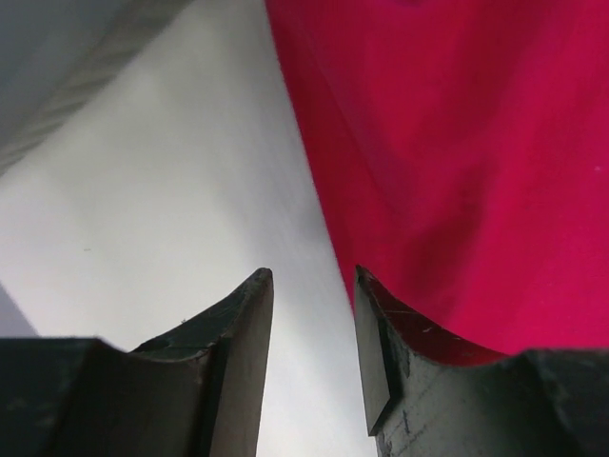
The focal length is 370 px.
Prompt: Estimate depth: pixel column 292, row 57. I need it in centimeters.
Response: 12.7 cm or so.

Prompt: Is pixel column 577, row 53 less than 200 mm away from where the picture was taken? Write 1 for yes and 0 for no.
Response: 1

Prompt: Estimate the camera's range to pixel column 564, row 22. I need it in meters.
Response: Approximately 0.102 m.

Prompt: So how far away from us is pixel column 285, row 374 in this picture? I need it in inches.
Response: 7.9 in or so.

